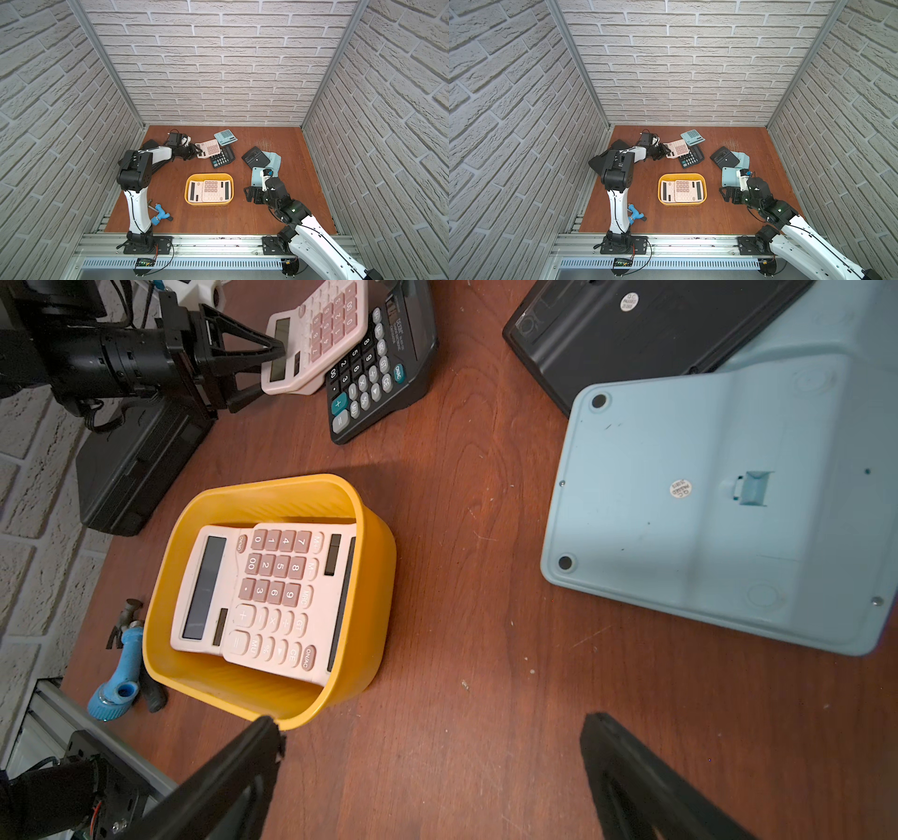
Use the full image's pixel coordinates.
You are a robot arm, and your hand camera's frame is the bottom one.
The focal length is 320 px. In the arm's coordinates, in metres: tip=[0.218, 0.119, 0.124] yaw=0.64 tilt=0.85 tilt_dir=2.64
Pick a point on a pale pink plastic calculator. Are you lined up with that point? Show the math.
Pale pink plastic calculator: pixel (316, 333)
Going straight down, the gripper lands at: (514, 693)
Error right in the picture ≈ -0.181 m
Error up in the picture ≈ 0.324 m
Picture right, in the arm's axes = (cos(yaw), sin(yaw)) = (cos(0.64), sin(0.64)) = (0.802, 0.597)
Picture up, in the arm's axes = (-sin(yaw), cos(yaw)) = (-0.597, 0.802)
Move = error right · picture right + error up · picture up = -0.181 · (0.802, 0.597) + 0.324 · (-0.597, 0.802) = (-0.339, 0.152) m
Goal = tip + move = (0.218, 0.119) + (-0.339, 0.152) = (-0.121, 0.271) m
Distance to move = √((-0.339)² + 0.152²) = 0.372 m
Lined up (within 0.02 m)? 0.372 ≥ 0.02, so no
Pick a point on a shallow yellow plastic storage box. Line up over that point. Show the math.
Shallow yellow plastic storage box: pixel (271, 484)
Going straight down, the gripper lands at: (514, 693)
Error right in the picture ≈ -0.170 m
Error up in the picture ≈ 0.143 m
Picture right, in the arm's axes = (cos(yaw), sin(yaw)) = (cos(0.64), sin(0.64)) = (0.802, 0.597)
Picture up, in the arm's axes = (-sin(yaw), cos(yaw)) = (-0.597, 0.802)
Move = error right · picture right + error up · picture up = -0.170 · (0.802, 0.597) + 0.143 · (-0.597, 0.802) = (-0.222, 0.013) m
Goal = tip + move = (0.218, 0.119) + (-0.222, 0.013) = (-0.004, 0.132) m
Distance to move = √((-0.222)² + 0.013²) = 0.222 m
Lined up before the move (within 0.02 m)? 0.222 ≥ 0.02, so no
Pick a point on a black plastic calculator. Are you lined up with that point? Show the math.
Black plastic calculator: pixel (372, 376)
Going straight down, the gripper lands at: (514, 693)
Error right in the picture ≈ -0.111 m
Error up in the picture ≈ 0.255 m
Picture right, in the arm's axes = (cos(yaw), sin(yaw)) = (cos(0.64), sin(0.64)) = (0.802, 0.597)
Picture up, in the arm's axes = (-sin(yaw), cos(yaw)) = (-0.597, 0.802)
Move = error right · picture right + error up · picture up = -0.111 · (0.802, 0.597) + 0.255 · (-0.597, 0.802) = (-0.241, 0.138) m
Goal = tip + move = (0.218, 0.119) + (-0.241, 0.138) = (-0.023, 0.257) m
Distance to move = √((-0.241)² + 0.138²) = 0.278 m
Lined up (within 0.02 m)? 0.278 ≥ 0.02, so no
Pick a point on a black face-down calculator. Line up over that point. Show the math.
Black face-down calculator: pixel (631, 323)
Going straight down, the gripper lands at: (514, 693)
Error right in the picture ≈ 0.089 m
Error up in the picture ≈ 0.200 m
Picture right, in the arm's axes = (cos(yaw), sin(yaw)) = (cos(0.64), sin(0.64)) = (0.802, 0.597)
Picture up, in the arm's axes = (-sin(yaw), cos(yaw)) = (-0.597, 0.802)
Move = error right · picture right + error up · picture up = 0.089 · (0.802, 0.597) + 0.200 · (-0.597, 0.802) = (-0.048, 0.214) m
Goal = tip + move = (0.218, 0.119) + (-0.048, 0.214) = (0.170, 0.333) m
Distance to move = √((-0.048)² + 0.214²) = 0.219 m
Lined up before the move (within 0.02 m)? 0.219 ≥ 0.02, so no
